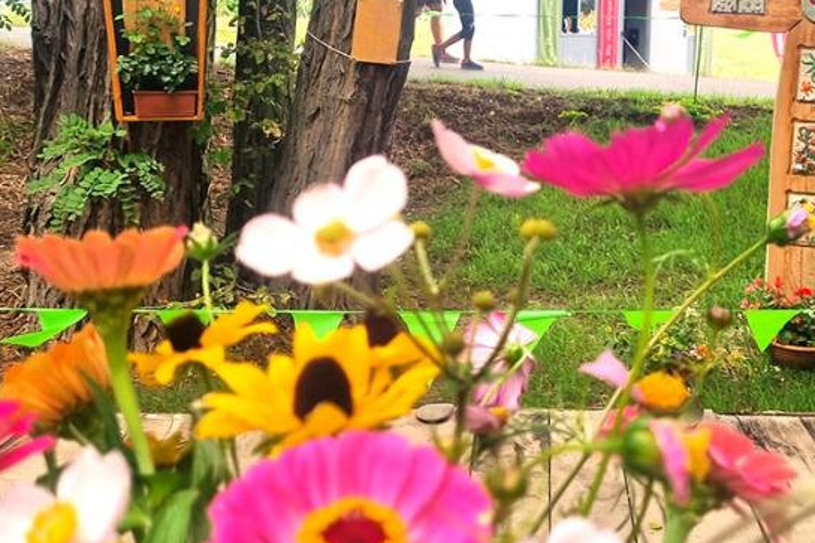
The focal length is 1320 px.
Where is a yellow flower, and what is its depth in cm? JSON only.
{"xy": [316, 391], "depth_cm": 41.2}
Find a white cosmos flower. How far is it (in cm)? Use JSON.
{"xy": [332, 228], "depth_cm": 42.3}
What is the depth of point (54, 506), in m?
0.389
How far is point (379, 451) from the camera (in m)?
0.394
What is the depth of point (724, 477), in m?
0.397
